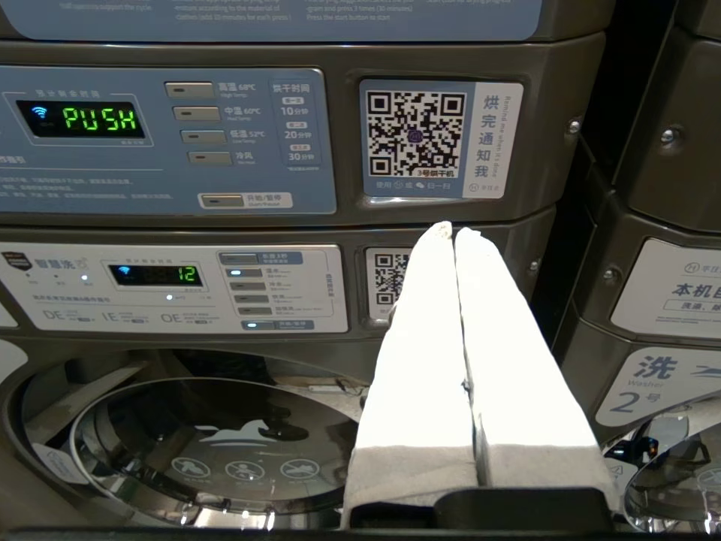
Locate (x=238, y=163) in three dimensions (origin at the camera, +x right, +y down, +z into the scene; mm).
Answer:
(-77, -69, 327)

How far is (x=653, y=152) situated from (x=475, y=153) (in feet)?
0.43

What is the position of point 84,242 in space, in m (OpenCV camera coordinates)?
(-0.204, -0.021, 0.389)

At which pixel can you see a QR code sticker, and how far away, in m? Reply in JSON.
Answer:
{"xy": [415, 136], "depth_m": 0.315}

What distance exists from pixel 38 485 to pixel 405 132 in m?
0.79

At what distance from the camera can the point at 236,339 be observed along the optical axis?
45.7 cm

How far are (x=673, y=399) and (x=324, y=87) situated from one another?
0.47 metres

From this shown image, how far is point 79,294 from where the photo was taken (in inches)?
16.96

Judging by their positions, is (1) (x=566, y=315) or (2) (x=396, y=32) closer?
(2) (x=396, y=32)

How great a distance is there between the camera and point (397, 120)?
0.31 meters

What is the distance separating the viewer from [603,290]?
422mm

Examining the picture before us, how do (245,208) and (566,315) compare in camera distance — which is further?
(566,315)

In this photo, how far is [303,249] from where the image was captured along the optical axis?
37.8 centimetres

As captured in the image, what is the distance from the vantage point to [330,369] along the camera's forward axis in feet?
1.61

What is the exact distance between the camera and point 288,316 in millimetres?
433

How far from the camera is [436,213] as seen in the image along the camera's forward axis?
14.04 inches

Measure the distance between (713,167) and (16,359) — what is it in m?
0.64

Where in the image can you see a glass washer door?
(212,442)

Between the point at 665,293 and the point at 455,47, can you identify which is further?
the point at 665,293
